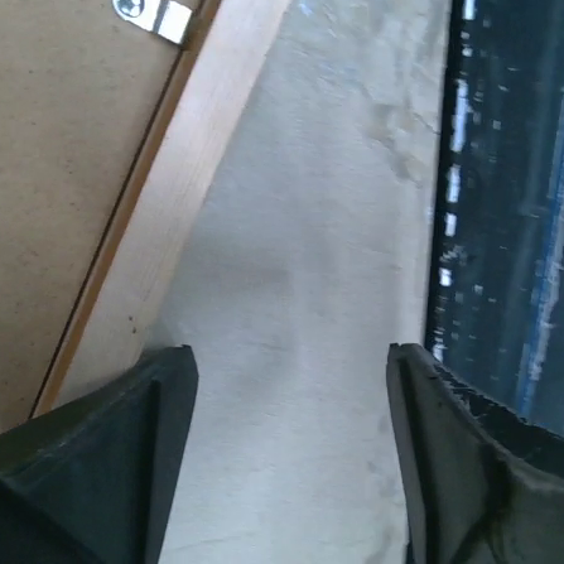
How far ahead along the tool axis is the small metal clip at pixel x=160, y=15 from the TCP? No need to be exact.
4 centimetres
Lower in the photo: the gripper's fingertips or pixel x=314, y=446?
pixel x=314, y=446
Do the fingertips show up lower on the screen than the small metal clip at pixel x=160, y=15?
yes
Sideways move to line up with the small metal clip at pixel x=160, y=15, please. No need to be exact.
left 3 centimetres
